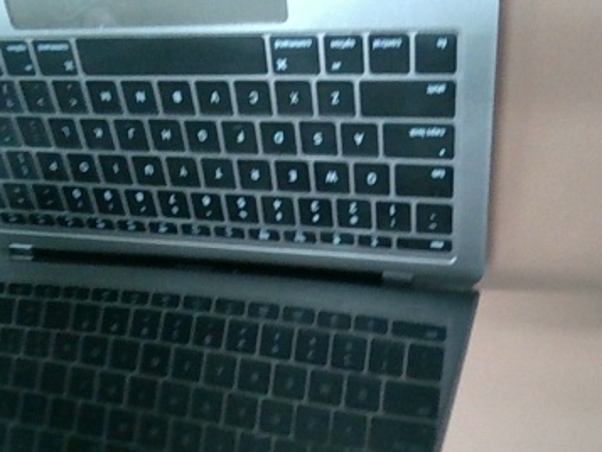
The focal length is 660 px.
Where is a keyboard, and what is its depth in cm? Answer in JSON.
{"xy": [314, 139], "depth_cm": 29.5}
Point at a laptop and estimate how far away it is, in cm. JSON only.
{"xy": [225, 73], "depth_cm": 28.8}
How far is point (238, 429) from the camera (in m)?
0.190
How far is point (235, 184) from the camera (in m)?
0.317
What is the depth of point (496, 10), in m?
0.250
